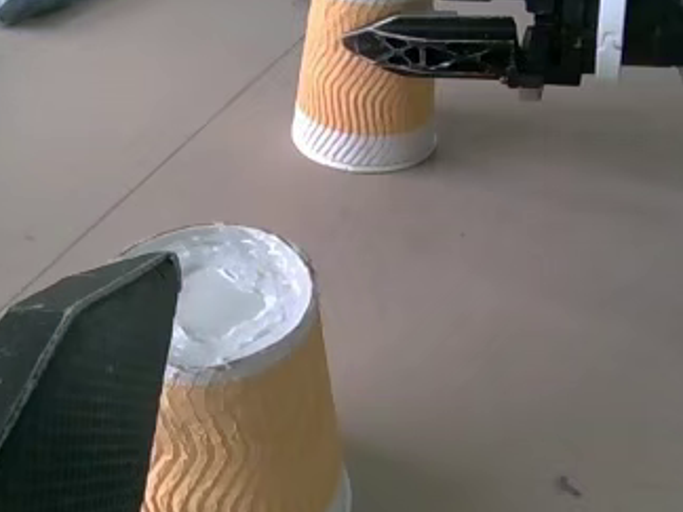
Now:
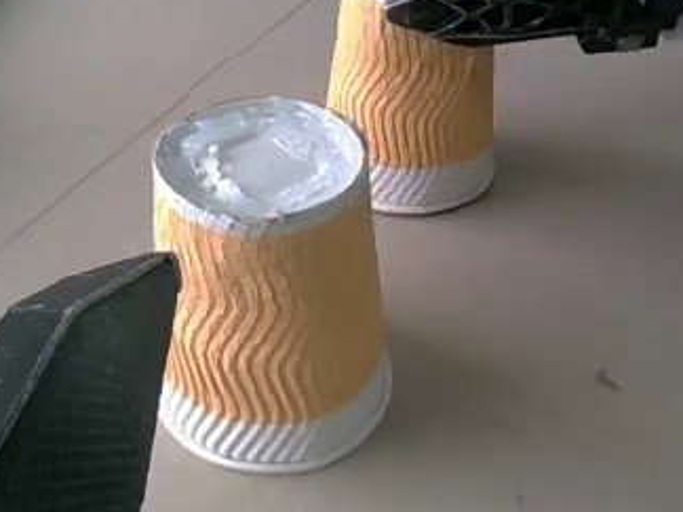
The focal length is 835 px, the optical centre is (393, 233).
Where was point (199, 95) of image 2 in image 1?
[144, 190]
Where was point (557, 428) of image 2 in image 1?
out of view
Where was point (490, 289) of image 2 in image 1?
[446, 392]
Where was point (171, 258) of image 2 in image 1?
on the gripper
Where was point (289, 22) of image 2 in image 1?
[235, 107]
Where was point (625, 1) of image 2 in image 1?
moved
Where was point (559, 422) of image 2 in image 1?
out of view
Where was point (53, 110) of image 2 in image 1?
out of view
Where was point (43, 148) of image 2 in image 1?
out of view
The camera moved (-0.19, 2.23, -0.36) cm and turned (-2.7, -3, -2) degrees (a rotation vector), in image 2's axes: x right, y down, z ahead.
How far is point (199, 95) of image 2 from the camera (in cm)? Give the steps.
Same point in image 1: (144, 190)
Lens distortion: small
With the camera's turn undone = (144, 190) rotated by (2.7, 3, 2) degrees = (192, 143)
Shift in y = 143 - 95 = 48 px
Pixels from centre = 143 - 233 = -90 px
Depth = (focal length * move down - pixels from centre * move ahead) / shift = (835 * 2.23 - (-90) * (-0.36)) / 48 = (1862.05 - 32.4) / 48 = 1829.65 / 48 = 38.1 cm
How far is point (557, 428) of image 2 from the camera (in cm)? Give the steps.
Same point in image 1: out of view, so can't triangulate
Depth ≈ 24.7 cm
